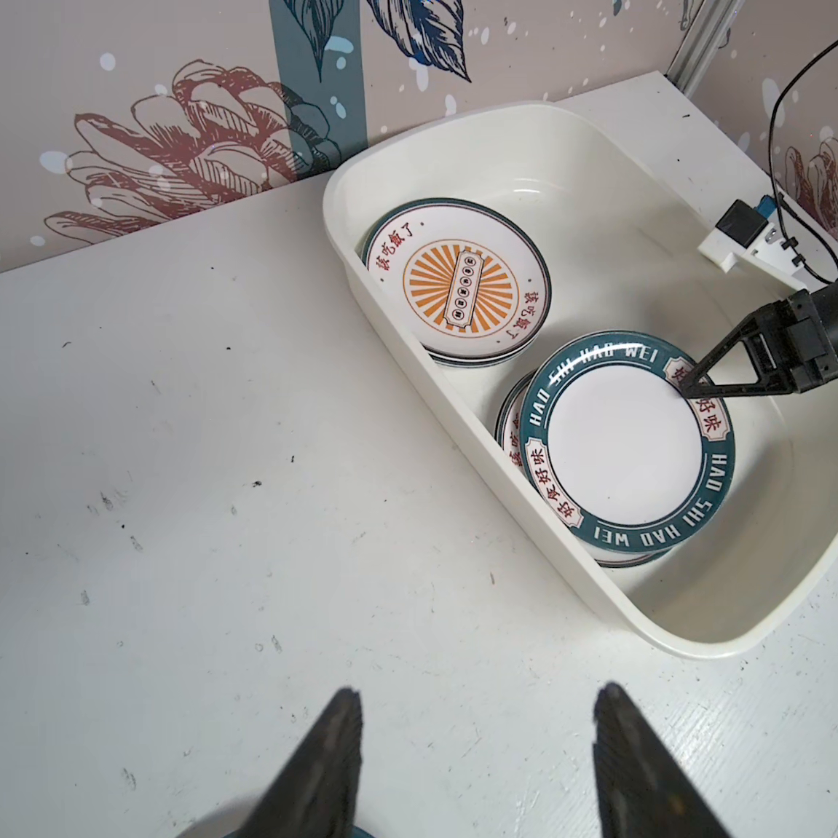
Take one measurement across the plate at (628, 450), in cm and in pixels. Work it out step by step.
True size ≈ 17.9 cm
Opposite edges: (557, 352), (697, 531)
Apparent size = √((697 - 557)² + (531 - 352)²) = 227 px
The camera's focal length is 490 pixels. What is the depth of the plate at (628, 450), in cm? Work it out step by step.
Distance from the camera = focal length × true size / apparent size = 490 × 17.9 / 227 = 38.6 cm
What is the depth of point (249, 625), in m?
0.332
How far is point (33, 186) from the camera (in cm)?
38.2
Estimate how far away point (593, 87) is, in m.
0.712
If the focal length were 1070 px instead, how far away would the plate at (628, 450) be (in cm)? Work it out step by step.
Distance from the camera = focal length × true size / apparent size = 1070 × 17.9 / 227 = 84.4 cm
